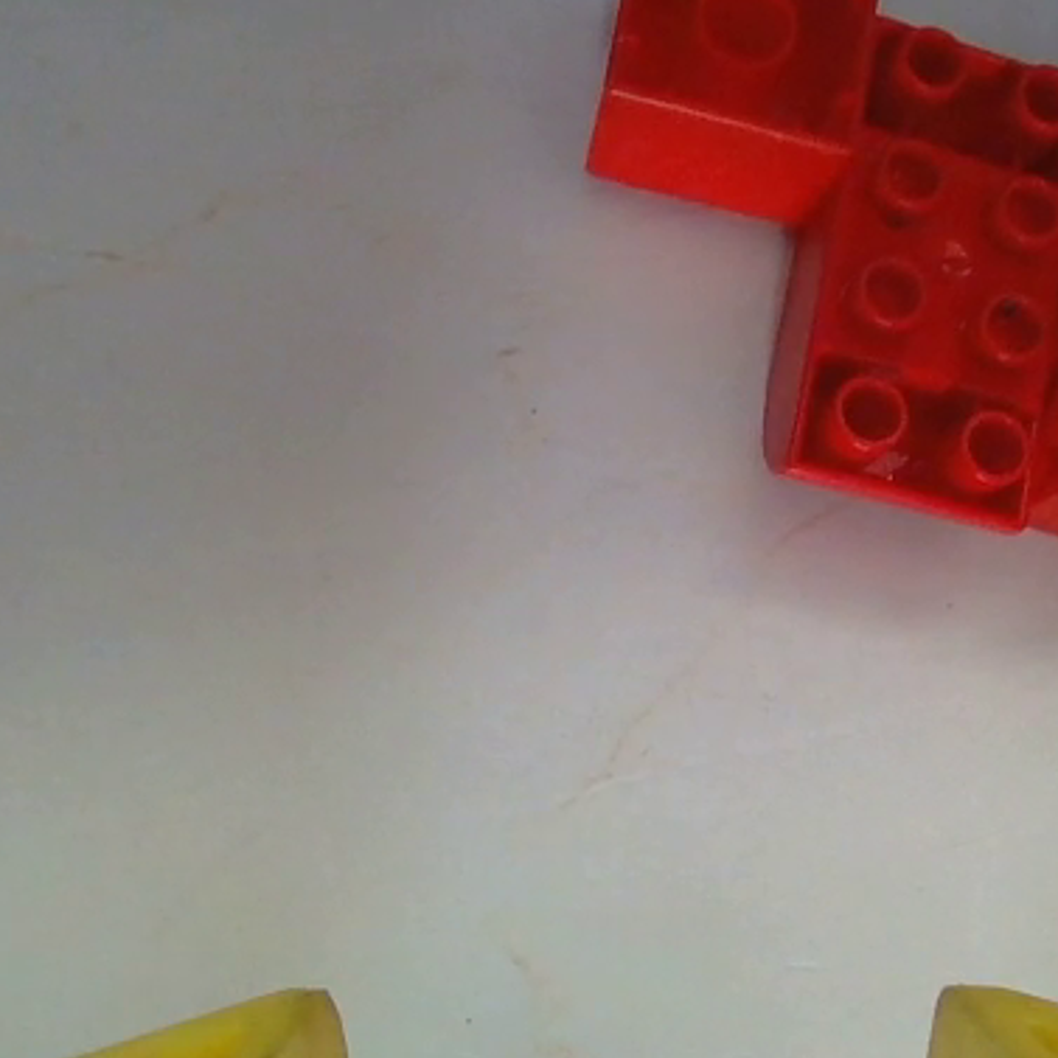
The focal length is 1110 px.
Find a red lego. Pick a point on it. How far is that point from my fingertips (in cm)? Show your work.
Where the fingertips would meet: pixel (637, 1046), depth ≈ 9.4 cm
Red lego: pixel (739, 63), depth ≈ 13.5 cm
Ahead = object depth - fingertip depth = 13.5 - 9.4 = 4.1 cm
Right of the fingertips ≈ 1.3 cm
Down from the fingertips ≈ -10.5 cm
Total distance = √(ahead² + right² + down²) = √(4.1² + 1.3² + (-10.5)²) = 11.3 cm
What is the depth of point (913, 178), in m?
0.138
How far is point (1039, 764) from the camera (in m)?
0.152
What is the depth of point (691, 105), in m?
0.132
